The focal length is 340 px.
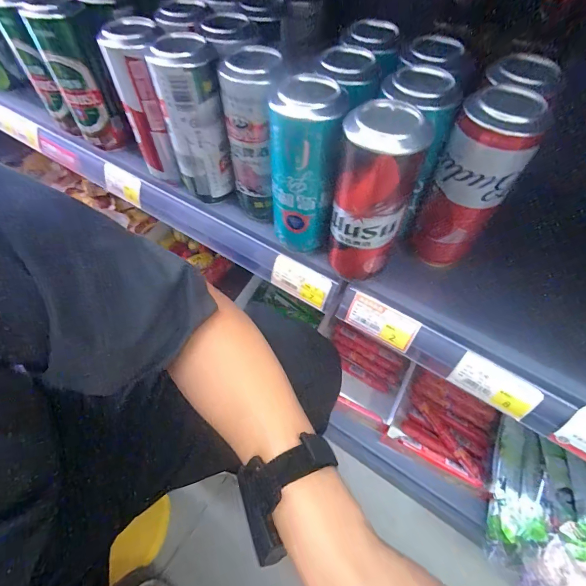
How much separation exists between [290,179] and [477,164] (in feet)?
0.49

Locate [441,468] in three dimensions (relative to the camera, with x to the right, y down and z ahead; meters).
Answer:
(0.267, 0.315, 0.606)

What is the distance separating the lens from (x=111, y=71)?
0.33 metres

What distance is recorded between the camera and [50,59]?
1.269 feet

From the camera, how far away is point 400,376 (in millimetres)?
707

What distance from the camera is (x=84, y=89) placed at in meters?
0.41

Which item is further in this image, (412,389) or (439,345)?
(412,389)

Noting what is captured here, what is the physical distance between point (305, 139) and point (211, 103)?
11.9cm

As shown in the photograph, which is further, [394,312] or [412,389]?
[412,389]

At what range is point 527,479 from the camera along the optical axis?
1.737 feet

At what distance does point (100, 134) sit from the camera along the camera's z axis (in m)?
0.45

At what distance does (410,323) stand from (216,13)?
0.38 metres

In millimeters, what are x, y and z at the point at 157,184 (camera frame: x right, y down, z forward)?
(-178, -143, 444)

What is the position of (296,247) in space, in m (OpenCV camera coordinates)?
(0.004, -0.050, 0.368)

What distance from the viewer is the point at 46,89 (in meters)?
0.45

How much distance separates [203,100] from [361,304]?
0.25 m

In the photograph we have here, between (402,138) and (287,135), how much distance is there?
0.298ft

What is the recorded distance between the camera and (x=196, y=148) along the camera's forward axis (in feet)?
1.17

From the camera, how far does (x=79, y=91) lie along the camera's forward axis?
1.345ft

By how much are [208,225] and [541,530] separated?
0.62m

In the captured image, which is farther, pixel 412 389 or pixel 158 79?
pixel 412 389

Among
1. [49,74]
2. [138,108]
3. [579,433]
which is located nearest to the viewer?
[579,433]

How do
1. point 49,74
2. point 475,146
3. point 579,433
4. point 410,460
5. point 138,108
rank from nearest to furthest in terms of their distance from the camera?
point 475,146 < point 579,433 < point 138,108 < point 49,74 < point 410,460
